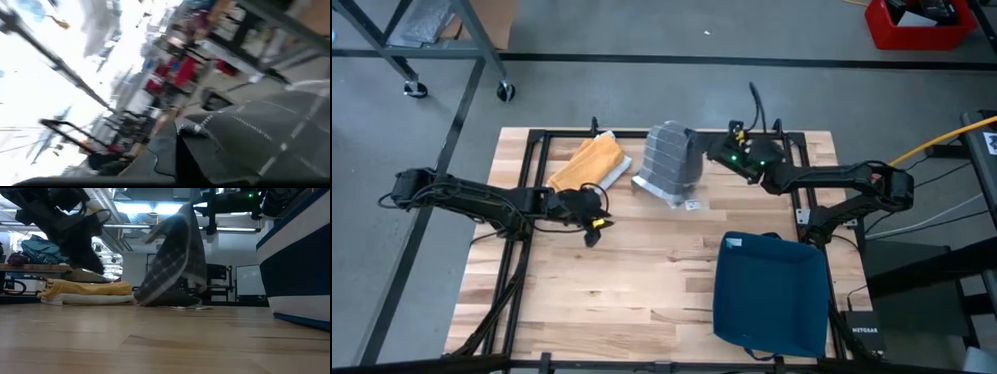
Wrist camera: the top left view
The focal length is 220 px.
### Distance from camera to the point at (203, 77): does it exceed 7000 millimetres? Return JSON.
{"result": false}

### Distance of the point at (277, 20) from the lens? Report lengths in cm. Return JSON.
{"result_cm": 127.7}

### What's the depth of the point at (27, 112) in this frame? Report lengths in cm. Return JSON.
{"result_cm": 316.0}

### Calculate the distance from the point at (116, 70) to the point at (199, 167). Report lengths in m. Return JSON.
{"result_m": 4.528}

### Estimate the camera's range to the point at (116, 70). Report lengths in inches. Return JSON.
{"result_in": 175.7}

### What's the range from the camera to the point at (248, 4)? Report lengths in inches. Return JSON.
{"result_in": 51.2}

